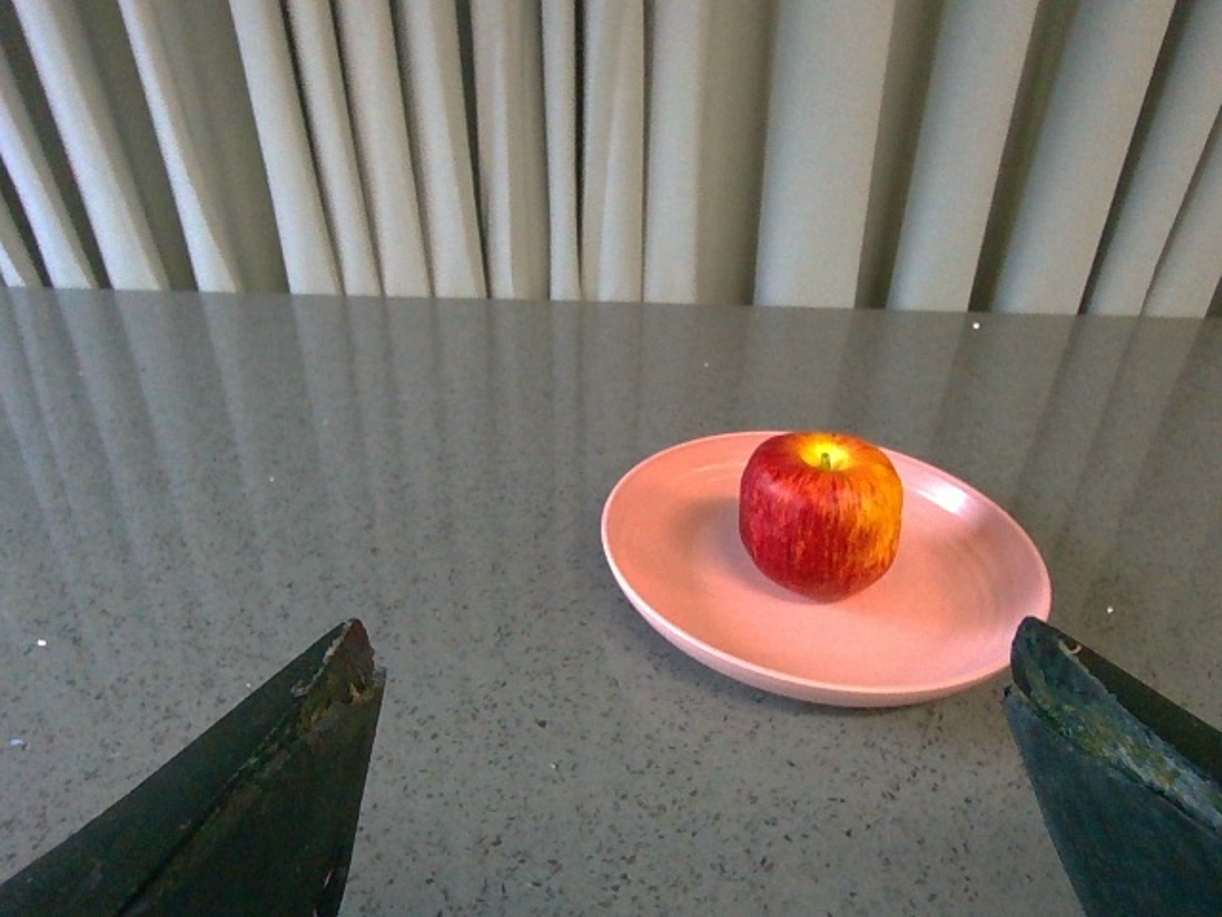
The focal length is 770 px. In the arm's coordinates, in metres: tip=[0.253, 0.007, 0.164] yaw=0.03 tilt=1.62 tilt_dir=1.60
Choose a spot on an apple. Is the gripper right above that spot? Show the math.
Apple: at (821, 512)
Where the gripper would land: below the picture
Offset right in the picture ≈ 0.079 m
Offset up in the picture ≈ 0.182 m
Picture right, in the arm's axes = (cos(yaw), sin(yaw)) = (cos(0.03), sin(0.03)) = (1.000, 0.030)
Picture up, in the arm's axes = (-sin(yaw), cos(yaw)) = (-0.030, 1.000)
Move = offset right · picture right + offset up · picture up = 0.079 · (1.000, 0.030) + 0.182 · (-0.030, 1.000) = (0.074, 0.184) m
Goal = tip + move = (0.253, 0.007) + (0.074, 0.184) = (0.327, 0.191) m
Distance to move = √(0.074² + 0.184²) = 0.198 m
Lined up (within 0.02 m)? 0.198 ≥ 0.02, so no
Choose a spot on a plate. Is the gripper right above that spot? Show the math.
Plate: at (955, 612)
Where the gripper would land: below the picture
Offset right in the picture ≈ 0.145 m
Offset up in the picture ≈ 0.181 m
Picture right, in the arm's axes = (cos(yaw), sin(yaw)) = (cos(0.03), sin(0.03)) = (1.000, 0.030)
Picture up, in the arm's axes = (-sin(yaw), cos(yaw)) = (-0.030, 1.000)
Move = offset right · picture right + offset up · picture up = 0.145 · (1.000, 0.030) + 0.181 · (-0.030, 1.000) = (0.140, 0.185) m
Goal = tip + move = (0.253, 0.007) + (0.140, 0.185) = (0.393, 0.192) m
Distance to move = √(0.140² + 0.185²) = 0.232 m
Lined up (within 0.02 m)? 0.232 ≥ 0.02, so no
